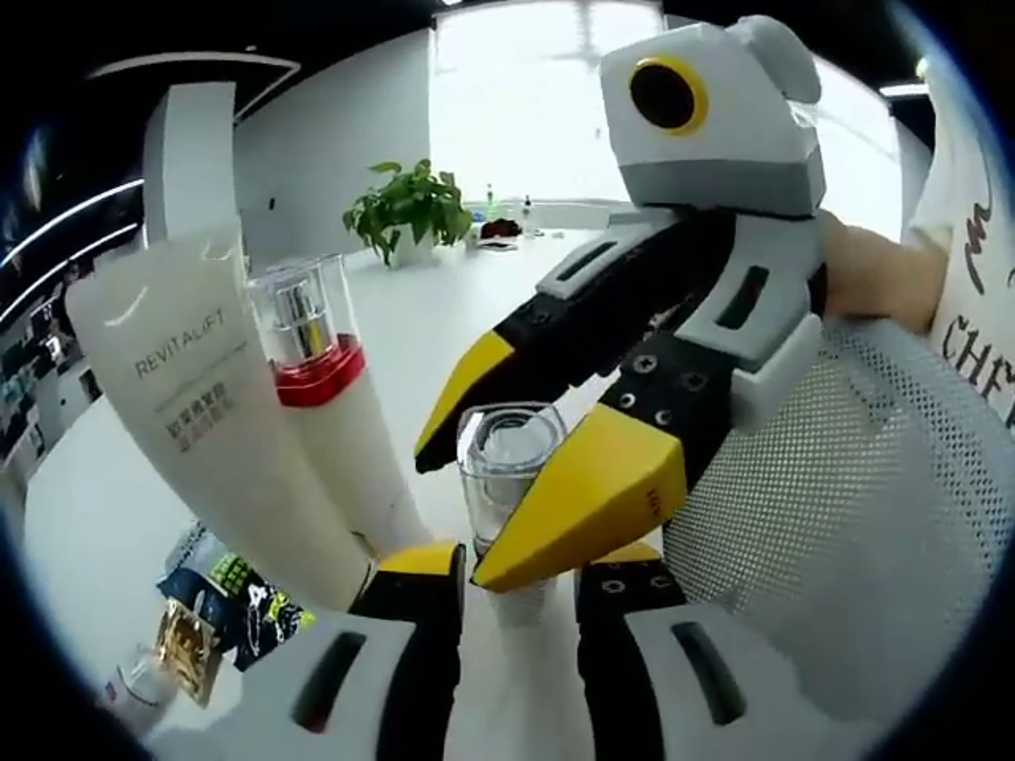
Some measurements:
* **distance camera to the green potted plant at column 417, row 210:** 80.3 cm
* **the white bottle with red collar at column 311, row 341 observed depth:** 10.2 cm
